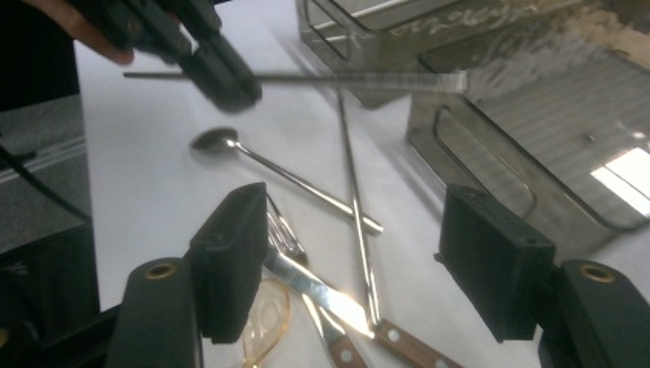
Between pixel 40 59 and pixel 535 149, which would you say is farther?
pixel 40 59

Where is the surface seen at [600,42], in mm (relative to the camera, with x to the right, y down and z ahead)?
(259, -134, 312)

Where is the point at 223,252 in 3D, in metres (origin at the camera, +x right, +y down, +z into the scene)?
(-0.020, 0.013, 0.066)

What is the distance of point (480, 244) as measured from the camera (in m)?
0.08

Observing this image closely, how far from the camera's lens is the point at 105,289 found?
0.712 feet

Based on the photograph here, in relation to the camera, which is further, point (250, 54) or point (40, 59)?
point (40, 59)

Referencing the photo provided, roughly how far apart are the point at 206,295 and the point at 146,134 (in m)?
0.28

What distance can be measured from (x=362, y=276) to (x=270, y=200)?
0.289ft

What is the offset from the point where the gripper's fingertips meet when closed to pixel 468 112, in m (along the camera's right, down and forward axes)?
(0.075, -0.048, 0.081)

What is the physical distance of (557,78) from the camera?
0.31m

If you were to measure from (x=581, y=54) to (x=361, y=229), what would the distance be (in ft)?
0.92

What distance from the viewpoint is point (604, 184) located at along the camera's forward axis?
24.2 centimetres

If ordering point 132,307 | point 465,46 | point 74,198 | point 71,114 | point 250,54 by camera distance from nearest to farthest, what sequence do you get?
point 132,307, point 465,46, point 250,54, point 74,198, point 71,114

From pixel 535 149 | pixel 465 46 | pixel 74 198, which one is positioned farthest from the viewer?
pixel 74 198

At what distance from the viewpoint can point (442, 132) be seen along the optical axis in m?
0.23

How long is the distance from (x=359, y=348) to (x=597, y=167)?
223mm

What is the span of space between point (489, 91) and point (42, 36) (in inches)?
54.53

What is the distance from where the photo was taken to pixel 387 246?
225 millimetres

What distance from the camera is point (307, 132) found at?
0.29 m

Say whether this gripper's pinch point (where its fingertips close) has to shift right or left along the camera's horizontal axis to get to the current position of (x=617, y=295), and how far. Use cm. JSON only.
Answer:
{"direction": "right", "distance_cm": 4.3}

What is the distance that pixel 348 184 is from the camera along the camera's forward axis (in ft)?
0.84

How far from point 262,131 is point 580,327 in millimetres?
269

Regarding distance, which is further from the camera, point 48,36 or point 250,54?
point 48,36

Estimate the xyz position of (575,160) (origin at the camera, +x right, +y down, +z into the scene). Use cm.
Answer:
(19.4, -1.8, 25.6)

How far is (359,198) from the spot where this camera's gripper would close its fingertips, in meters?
0.14

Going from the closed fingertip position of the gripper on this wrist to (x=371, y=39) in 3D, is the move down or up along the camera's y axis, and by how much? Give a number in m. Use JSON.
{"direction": "up", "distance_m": 0.114}

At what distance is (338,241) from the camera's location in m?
0.23
